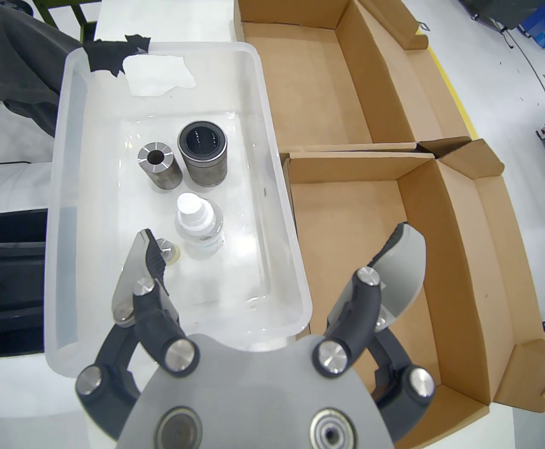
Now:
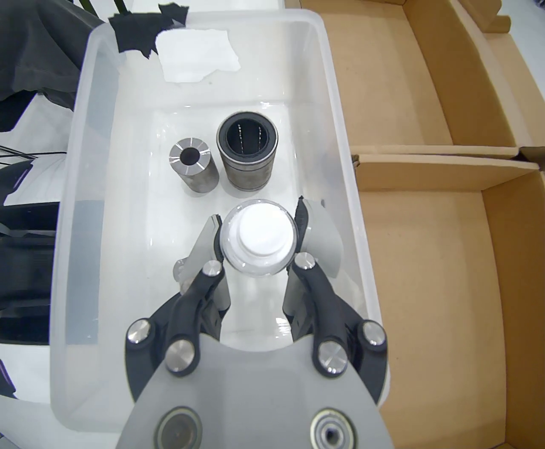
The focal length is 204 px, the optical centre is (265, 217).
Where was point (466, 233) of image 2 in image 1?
[385, 211]
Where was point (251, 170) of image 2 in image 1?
[207, 167]
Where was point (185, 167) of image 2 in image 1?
[151, 166]
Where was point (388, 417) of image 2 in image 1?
hidden
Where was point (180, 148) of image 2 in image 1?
[147, 150]
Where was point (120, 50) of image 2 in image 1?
[91, 70]
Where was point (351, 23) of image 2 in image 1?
[291, 46]
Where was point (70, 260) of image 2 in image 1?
[60, 238]
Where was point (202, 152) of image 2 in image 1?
[166, 154]
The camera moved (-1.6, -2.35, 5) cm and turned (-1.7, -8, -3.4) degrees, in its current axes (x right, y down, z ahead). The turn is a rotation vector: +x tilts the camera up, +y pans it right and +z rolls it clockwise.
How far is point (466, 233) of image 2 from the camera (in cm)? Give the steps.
In image 1: (385, 211)
Lens distortion: too large to triangulate
Estimated depth ≈ 22.6 cm
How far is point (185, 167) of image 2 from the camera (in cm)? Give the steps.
In image 1: (151, 166)
Lens distortion: small
With the camera's turn undone = (151, 166) rotated by (1.7, 8, 3.4) degrees = (188, 157)
Disparity in y = 157 − 167 = -10 px
Pixels from centre = 157 − 217 = -60 px
Depth = (focal length × move down − pixels from centre × move ahead) / disparity = (204 × (-2.35) − (-60) × 5) / (-10) = (-479.4 − (-300)) / (-10) = -179.4 / (-10) = 17.9 cm
